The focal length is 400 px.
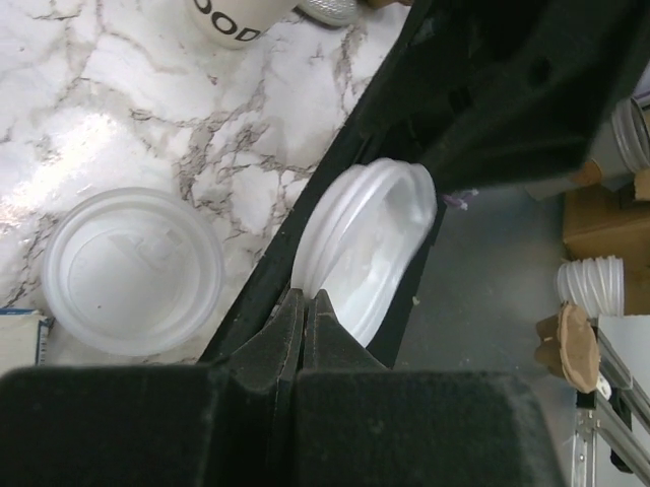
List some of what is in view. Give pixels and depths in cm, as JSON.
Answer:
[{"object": "lids", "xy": [368, 255], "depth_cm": 15.6}]

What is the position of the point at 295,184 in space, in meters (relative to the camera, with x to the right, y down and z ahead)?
(-0.027, -0.054, 0.332)

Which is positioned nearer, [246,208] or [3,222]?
[3,222]

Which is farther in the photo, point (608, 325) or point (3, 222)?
point (608, 325)

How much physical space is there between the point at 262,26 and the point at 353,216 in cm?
23.0

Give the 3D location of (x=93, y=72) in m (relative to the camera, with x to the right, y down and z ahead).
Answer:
(-0.146, -0.110, 0.246)

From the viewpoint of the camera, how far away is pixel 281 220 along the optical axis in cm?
31.6

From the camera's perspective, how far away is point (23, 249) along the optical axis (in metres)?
0.204

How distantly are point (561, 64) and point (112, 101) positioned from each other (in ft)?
0.809

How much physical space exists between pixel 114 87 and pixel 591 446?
2.480 ft

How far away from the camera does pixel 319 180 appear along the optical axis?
35.5 centimetres

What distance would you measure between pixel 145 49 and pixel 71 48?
0.152 ft

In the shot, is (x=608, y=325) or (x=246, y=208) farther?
(x=608, y=325)

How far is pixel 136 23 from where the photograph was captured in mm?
271

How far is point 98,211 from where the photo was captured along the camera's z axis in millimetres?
215

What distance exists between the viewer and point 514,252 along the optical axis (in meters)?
0.562

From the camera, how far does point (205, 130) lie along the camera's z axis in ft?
0.946

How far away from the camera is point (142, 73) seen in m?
0.266
